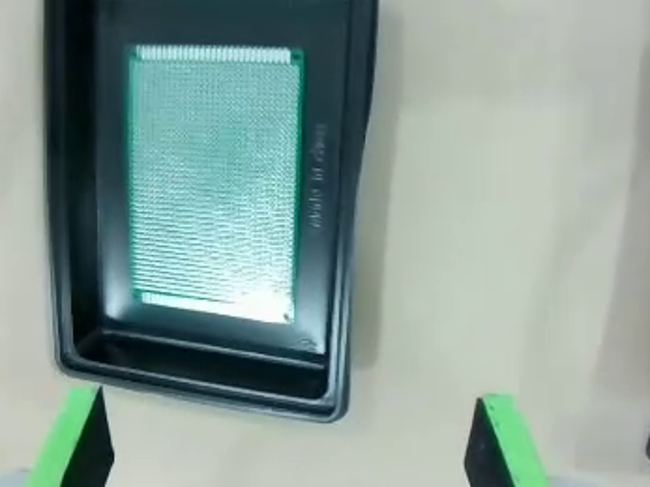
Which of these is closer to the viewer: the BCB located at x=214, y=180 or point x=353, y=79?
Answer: point x=353, y=79
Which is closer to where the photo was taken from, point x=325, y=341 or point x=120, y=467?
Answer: point x=325, y=341
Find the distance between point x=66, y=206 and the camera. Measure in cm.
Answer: 27.8 cm
